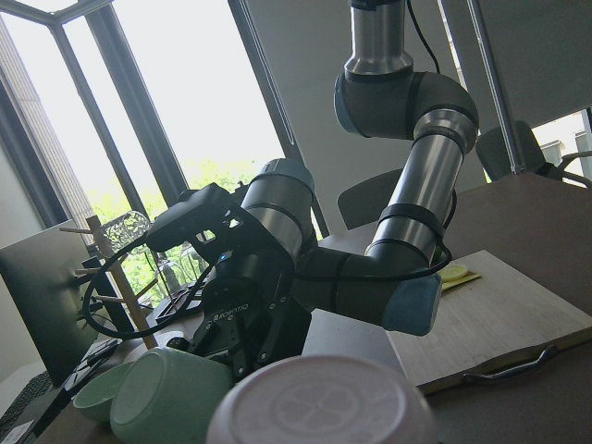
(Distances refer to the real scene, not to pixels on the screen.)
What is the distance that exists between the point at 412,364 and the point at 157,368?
1.272 feet

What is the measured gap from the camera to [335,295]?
474 millimetres

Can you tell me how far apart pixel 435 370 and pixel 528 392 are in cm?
10.7

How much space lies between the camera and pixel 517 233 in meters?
0.880

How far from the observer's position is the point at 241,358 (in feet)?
1.080

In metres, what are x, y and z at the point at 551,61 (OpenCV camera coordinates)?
(1.429, -0.913, 2.398)

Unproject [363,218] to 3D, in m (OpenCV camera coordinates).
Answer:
(0.304, -0.027, 1.962)

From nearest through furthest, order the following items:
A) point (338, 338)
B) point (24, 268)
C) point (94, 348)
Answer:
point (338, 338)
point (24, 268)
point (94, 348)

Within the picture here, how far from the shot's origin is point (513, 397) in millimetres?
474

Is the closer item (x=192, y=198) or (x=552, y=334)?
(x=192, y=198)

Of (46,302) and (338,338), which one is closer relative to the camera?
(338,338)

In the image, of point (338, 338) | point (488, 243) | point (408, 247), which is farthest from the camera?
point (488, 243)

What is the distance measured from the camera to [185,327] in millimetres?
1084

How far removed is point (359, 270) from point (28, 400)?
1.204 m

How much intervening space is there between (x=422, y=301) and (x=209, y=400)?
24.8 cm

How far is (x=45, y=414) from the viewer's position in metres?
1.000

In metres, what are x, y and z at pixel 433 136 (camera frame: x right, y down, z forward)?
(0.191, -0.123, 0.602)

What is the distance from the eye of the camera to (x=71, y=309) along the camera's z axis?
3.628 feet

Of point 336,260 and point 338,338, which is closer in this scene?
point 336,260

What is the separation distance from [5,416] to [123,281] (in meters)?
0.636

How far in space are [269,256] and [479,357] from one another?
1.015 ft

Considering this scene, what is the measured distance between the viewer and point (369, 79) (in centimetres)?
70.4

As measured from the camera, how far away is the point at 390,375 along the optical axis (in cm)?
16.6
